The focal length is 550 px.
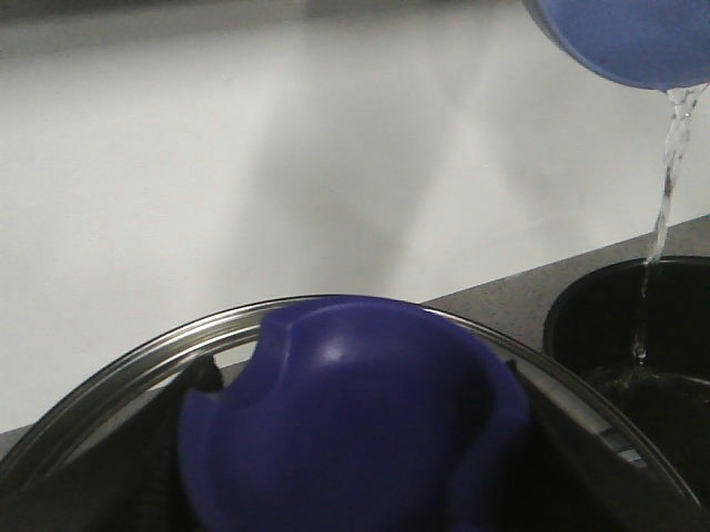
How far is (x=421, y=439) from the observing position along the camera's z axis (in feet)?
0.324

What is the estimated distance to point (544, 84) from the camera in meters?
0.440

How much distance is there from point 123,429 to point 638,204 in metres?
0.570

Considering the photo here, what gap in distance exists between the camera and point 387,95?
400 millimetres

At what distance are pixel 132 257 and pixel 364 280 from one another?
0.190 metres

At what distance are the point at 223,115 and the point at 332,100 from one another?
0.250ft

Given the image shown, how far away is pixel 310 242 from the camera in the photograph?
43.9 centimetres

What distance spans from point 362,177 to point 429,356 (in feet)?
1.082

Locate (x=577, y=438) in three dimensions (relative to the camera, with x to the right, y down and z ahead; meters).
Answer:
(0.030, 0.027, 0.076)

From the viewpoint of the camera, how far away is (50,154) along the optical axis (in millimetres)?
339

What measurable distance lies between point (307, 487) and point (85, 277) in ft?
1.128

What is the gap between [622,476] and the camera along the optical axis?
0.217 feet

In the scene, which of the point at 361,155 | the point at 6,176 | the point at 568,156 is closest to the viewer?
the point at 6,176

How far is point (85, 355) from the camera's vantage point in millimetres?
415

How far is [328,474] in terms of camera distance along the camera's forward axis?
0.309 feet

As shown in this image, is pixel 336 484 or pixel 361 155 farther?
pixel 361 155

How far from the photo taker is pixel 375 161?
0.423 m

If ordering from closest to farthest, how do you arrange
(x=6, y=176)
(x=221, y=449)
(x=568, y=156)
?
1. (x=221, y=449)
2. (x=6, y=176)
3. (x=568, y=156)

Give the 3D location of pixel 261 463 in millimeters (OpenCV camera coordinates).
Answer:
(-15, 36, 90)

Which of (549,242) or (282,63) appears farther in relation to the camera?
(549,242)

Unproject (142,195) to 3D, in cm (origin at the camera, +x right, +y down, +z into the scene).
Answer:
(-14.4, -3.3, 37.1)

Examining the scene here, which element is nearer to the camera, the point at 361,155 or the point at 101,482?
the point at 101,482

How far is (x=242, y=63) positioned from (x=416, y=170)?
0.525 ft
